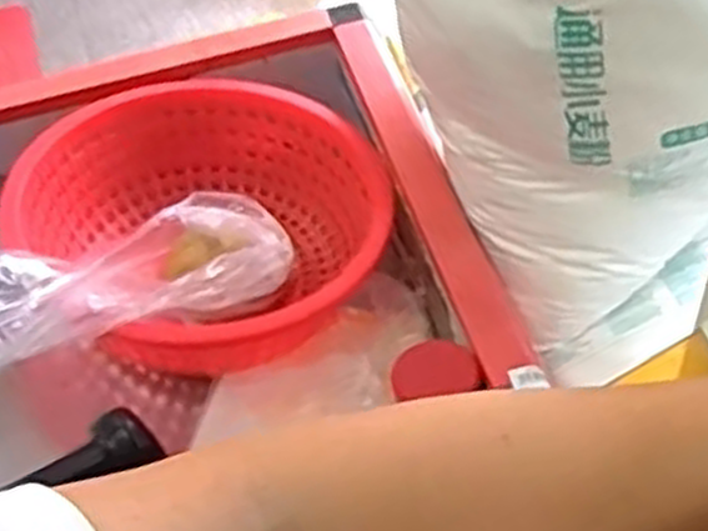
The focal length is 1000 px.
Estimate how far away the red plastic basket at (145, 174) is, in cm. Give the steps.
Edge pixels: (0, 226), (392, 226)
True size: about 36.0 cm
Size in the image = 392 - 0 = 392 px
Distance from the camera = focal length * true size / size in the image = 1000 * 36.0 / 392 = 91.8 cm
